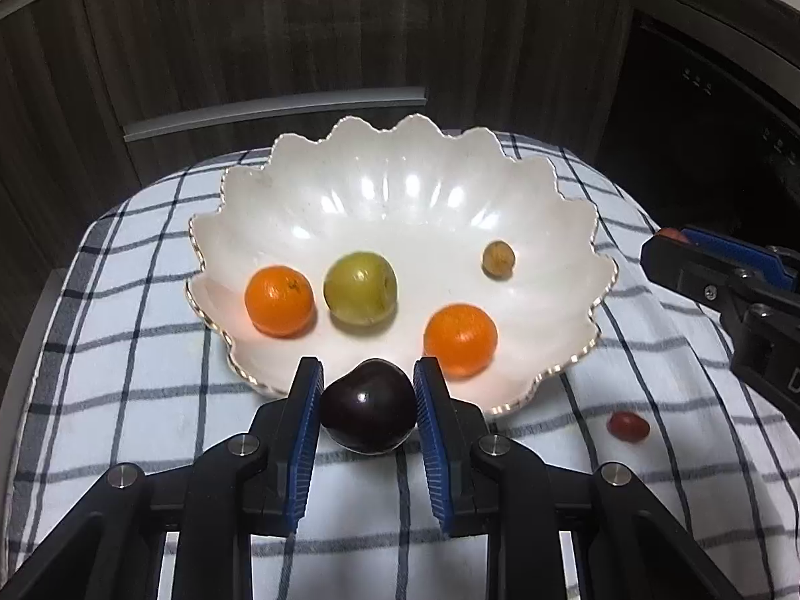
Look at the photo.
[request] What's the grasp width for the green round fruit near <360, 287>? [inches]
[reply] 2 in
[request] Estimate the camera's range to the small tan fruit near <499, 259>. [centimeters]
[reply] 29 cm
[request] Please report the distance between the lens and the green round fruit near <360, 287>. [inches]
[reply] 10 in
